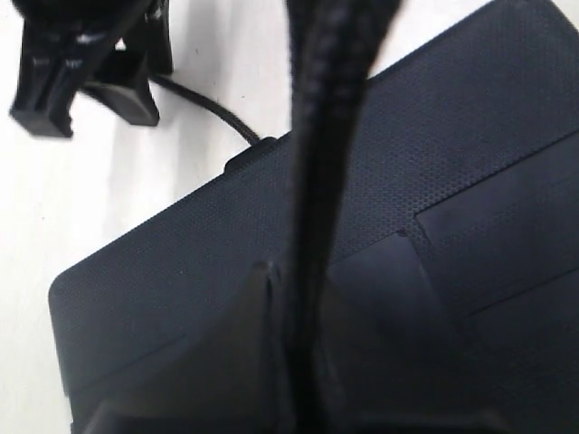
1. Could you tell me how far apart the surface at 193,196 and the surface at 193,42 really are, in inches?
6.3 inches
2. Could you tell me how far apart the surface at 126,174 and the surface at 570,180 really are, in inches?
10.6 inches
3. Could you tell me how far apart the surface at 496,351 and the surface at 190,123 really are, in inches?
9.0 inches
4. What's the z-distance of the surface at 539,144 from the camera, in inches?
5.7 inches
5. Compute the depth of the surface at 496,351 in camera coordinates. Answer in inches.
5.4 inches
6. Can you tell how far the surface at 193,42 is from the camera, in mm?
314 millimeters
